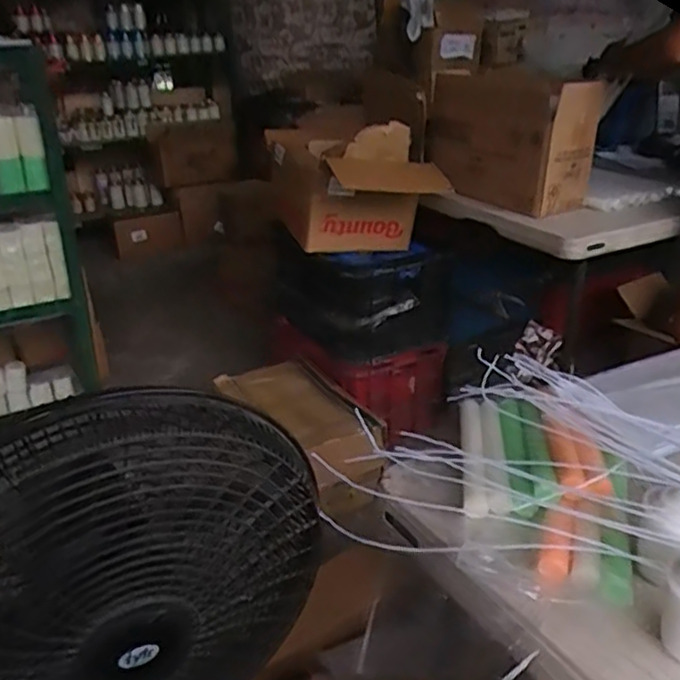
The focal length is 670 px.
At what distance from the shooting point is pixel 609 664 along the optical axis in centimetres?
47.8

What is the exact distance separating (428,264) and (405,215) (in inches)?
6.68

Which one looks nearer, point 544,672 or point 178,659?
point 544,672

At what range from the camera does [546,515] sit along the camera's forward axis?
23.85 inches

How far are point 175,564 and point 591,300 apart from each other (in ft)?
6.91

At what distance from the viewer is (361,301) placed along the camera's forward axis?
1.79 metres

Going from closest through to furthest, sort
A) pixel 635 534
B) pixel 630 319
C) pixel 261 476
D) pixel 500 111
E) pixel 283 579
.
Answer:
pixel 635 534
pixel 261 476
pixel 283 579
pixel 500 111
pixel 630 319

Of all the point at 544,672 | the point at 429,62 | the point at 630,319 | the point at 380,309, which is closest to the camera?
the point at 544,672

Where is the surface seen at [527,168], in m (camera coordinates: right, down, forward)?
(0.435, -0.398, 1.543)

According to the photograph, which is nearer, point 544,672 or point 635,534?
point 544,672

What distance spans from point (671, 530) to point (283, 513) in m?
0.33

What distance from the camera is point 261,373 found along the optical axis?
1942mm

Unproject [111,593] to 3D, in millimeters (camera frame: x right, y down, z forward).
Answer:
(-186, 207, 543)

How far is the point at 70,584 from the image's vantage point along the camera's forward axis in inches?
20.49

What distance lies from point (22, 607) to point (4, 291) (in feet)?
5.08

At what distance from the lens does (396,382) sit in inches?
76.13

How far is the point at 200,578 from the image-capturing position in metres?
0.59

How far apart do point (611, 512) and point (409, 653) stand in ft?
2.29

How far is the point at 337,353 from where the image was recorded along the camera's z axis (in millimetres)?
2017

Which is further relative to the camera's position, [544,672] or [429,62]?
[429,62]

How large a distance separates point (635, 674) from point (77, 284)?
1.80 m

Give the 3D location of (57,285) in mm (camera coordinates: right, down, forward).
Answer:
(-801, -156, 1887)

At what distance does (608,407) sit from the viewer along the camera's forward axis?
70.2 cm
